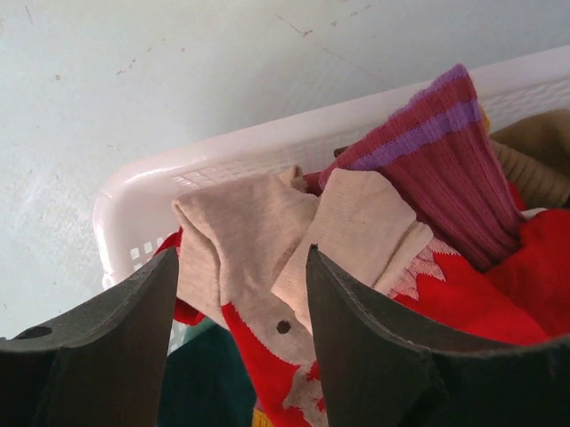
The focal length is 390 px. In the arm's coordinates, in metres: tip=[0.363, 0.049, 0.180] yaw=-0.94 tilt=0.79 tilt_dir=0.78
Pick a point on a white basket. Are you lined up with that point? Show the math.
White basket: at (560, 77)
Spot straight below the gripper: (254, 238)
Error right in the picture: about 0.147 m
Error up in the picture: about 0.078 m
Picture right, in the arm's axes = (cos(yaw), sin(yaw)) = (cos(-0.94), sin(-0.94)) = (0.590, -0.808)
Picture up, in the arm's axes = (-sin(yaw), cos(yaw)) = (0.808, 0.590)
Move = error right * picture right + error up * picture up = 0.147 * (0.590, -0.808) + 0.078 * (0.808, 0.590) = (0.150, -0.073) m
New position = tip + move = (0.363, 0.049) + (0.150, -0.073) = (0.513, -0.024) m
Distance to move = sqrt(0.150^2 + (-0.073)^2) = 0.167 m
Lined up (within 0.02 m)? 0.167 >= 0.02, so no
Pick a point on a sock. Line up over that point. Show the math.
Sock: at (427, 149)
Spot straight below the gripper: (254, 238)
Error right in the picture: about 0.078 m
Error up in the picture: about 0.042 m
Picture right, in the arm's axes = (cos(yaw), sin(yaw)) = (cos(-0.94), sin(-0.94)) = (0.590, -0.808)
Picture up, in the arm's axes = (-sin(yaw), cos(yaw)) = (0.808, 0.590)
Move = error right * picture right + error up * picture up = 0.078 * (0.590, -0.808) + 0.042 * (0.808, 0.590) = (0.080, -0.038) m
New position = tip + move = (0.363, 0.049) + (0.080, -0.038) = (0.443, 0.011) m
Distance to move = sqrt(0.080^2 + (-0.038)^2) = 0.089 m
Lined up before moving (within 0.02 m)? 0.089 >= 0.02, so no
